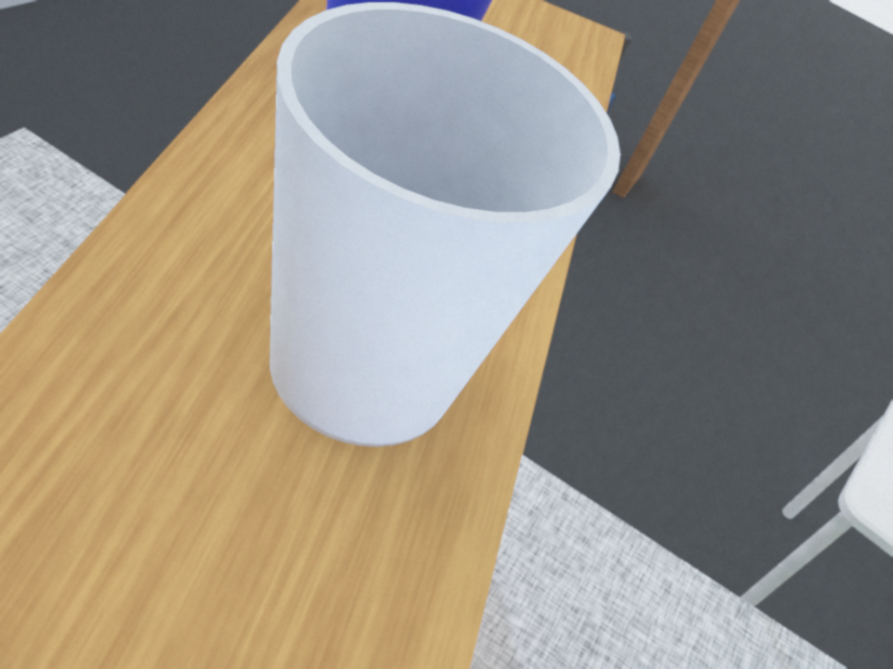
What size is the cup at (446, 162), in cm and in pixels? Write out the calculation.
True size ≈ 11.1 cm
Edges: (440, 417), (450, 12)
Size in the image = √((450 - 440)² + (417 - 12)²) = 405 px
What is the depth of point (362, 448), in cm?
25.9
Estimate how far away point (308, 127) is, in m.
0.185
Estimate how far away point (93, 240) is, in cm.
28.2
